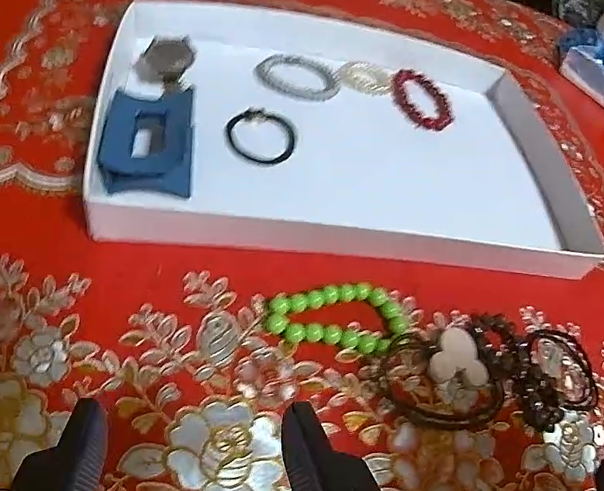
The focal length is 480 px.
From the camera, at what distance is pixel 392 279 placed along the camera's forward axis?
266mm

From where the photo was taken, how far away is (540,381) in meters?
0.247

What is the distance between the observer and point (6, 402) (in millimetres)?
170

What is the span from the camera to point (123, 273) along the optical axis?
0.223m

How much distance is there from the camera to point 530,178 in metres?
0.370

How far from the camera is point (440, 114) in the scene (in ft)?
1.226

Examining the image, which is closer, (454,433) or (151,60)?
(454,433)

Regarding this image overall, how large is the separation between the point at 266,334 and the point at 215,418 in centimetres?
4.8

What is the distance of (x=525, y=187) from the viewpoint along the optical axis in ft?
1.175

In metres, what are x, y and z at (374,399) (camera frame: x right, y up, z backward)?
(0.037, -0.072, -0.221)

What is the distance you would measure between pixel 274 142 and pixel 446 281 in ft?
0.444

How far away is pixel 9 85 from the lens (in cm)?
28.3

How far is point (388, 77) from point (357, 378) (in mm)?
264

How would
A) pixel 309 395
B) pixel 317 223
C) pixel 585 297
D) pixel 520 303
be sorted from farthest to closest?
pixel 585 297, pixel 520 303, pixel 317 223, pixel 309 395

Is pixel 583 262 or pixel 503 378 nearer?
pixel 503 378

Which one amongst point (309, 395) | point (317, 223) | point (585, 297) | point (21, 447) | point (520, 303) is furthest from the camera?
point (585, 297)

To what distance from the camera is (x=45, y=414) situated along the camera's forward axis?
0.173 meters

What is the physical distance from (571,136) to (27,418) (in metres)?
0.540

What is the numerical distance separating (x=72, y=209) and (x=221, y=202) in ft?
0.269

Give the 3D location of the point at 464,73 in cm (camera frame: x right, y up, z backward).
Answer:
(15.7, 16.0, -41.0)

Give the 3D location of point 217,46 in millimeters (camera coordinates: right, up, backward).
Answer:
(-60, 160, -354)

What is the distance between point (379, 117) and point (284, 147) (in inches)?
3.61
